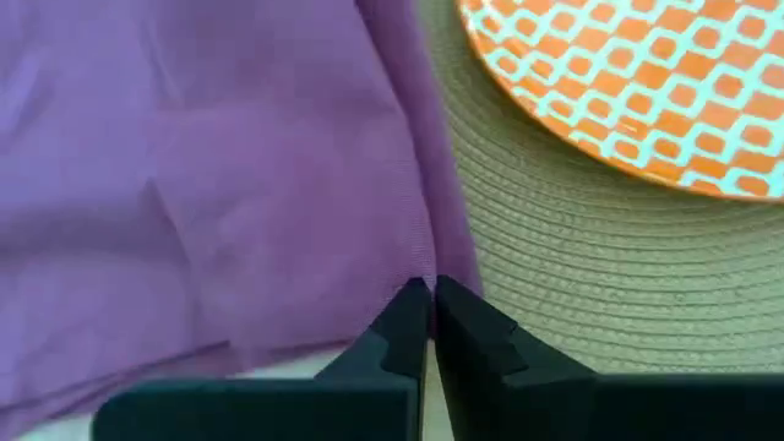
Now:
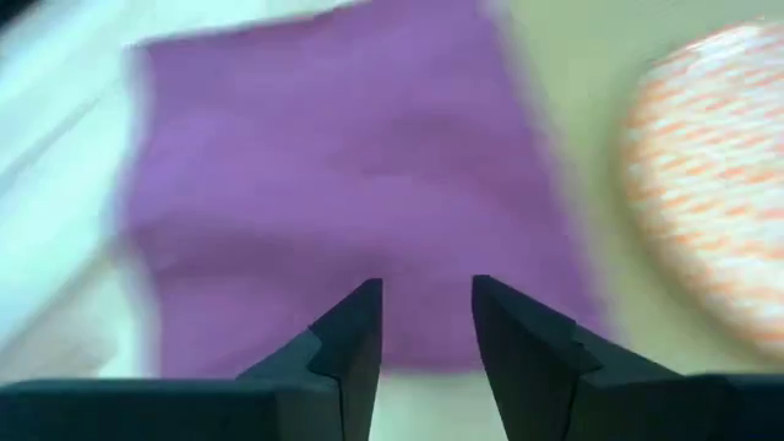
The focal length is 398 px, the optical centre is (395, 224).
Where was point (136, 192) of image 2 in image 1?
out of view
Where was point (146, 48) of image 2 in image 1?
out of view
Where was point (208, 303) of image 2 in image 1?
[45, 332]
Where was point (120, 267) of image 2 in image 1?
out of view
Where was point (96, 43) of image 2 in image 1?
out of view
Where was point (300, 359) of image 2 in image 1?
on the gripper
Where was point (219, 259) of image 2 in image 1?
[48, 280]
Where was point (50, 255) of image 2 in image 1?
out of view
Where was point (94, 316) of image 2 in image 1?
out of view
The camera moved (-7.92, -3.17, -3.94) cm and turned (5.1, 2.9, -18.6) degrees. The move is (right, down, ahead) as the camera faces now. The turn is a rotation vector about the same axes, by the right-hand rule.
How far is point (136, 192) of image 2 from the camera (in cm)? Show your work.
In image 1: out of view, so can't triangulate
Depth: about 22.9 cm
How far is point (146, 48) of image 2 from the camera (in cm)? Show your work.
In image 1: out of view, so can't triangulate
Depth: about 26.9 cm
